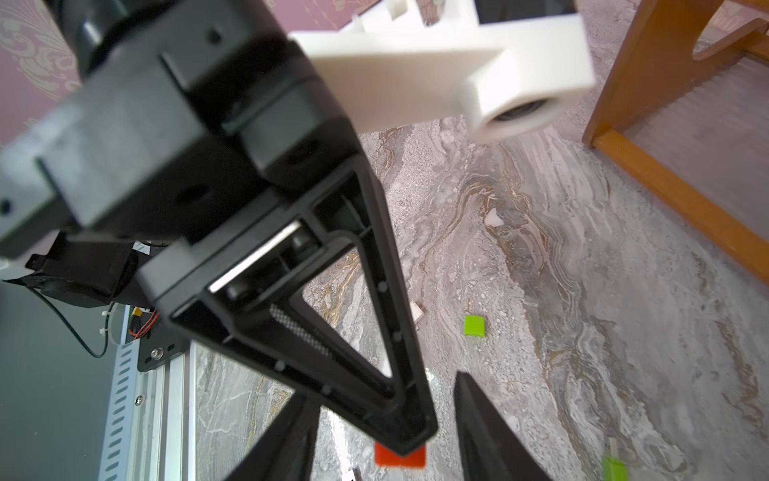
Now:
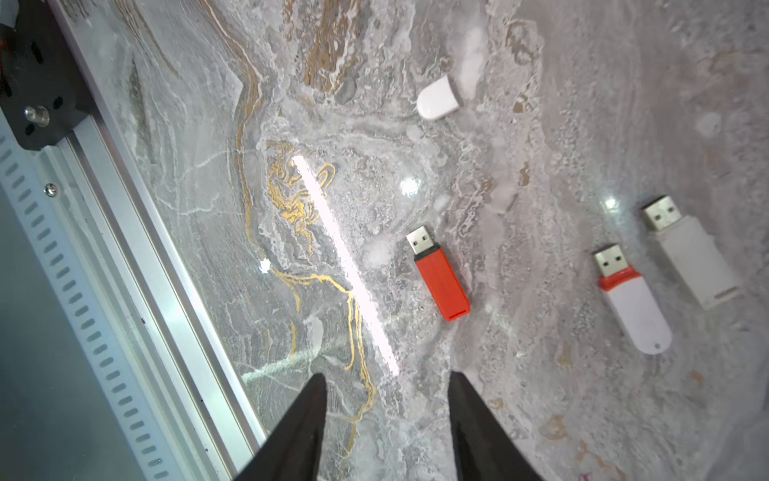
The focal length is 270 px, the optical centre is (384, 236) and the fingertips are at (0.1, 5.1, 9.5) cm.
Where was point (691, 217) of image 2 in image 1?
out of view
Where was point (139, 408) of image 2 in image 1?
out of view
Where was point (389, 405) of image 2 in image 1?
out of view
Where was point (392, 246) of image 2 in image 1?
out of view
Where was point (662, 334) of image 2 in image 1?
out of view
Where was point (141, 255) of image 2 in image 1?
[170, 461]
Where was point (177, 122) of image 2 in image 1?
[229, 367]
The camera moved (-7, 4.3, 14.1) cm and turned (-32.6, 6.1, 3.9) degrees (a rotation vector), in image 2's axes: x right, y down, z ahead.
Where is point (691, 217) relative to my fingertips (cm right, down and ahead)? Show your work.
Match in image 1: out of view, so can't triangulate
Depth ≈ 12.7 cm
Right of the camera = (x − centre x) × depth ÷ focal length = (691 − 384) × 12.7 ÷ 270 = 14.4 cm
Down from the camera = (y − centre y) × depth ÷ focal length = (217 − 236) × 12.7 ÷ 270 = -0.9 cm
Offset = (right, down, depth) − fingertips = (14.4, -0.9, 12.7) − (0.1, 5.1, 9.5) = (14.3, -6.0, 3.2) cm
Between the fingers? no
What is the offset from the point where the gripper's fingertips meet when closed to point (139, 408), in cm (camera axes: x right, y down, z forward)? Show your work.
Match in image 1: out of view, so can't triangulate
Depth ≈ 22.1 cm
Right of the camera ≈ -20.1 cm
Down from the camera ≈ 13.2 cm
Offset = (right, down, depth) − fingertips = (-20.1, 13.2, 22.1) − (0.1, 5.1, 9.5) = (-20.2, 8.1, 12.6) cm
Between the fingers? no
